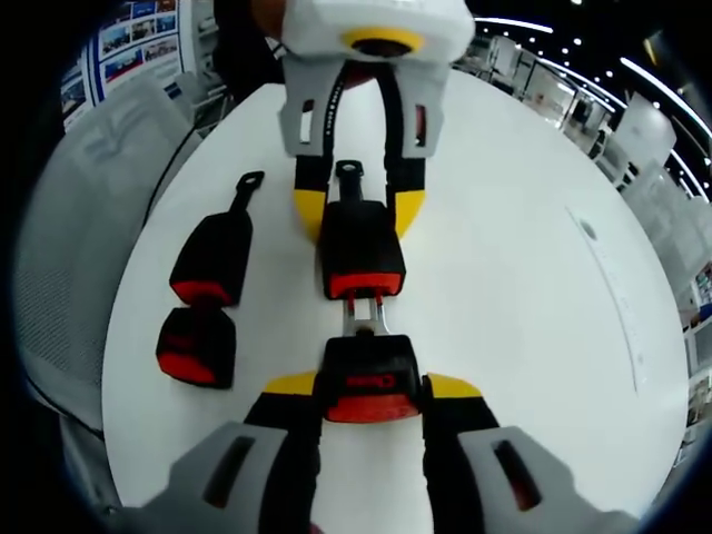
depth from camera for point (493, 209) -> about 0.220 meters
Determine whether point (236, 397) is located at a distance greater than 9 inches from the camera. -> nope
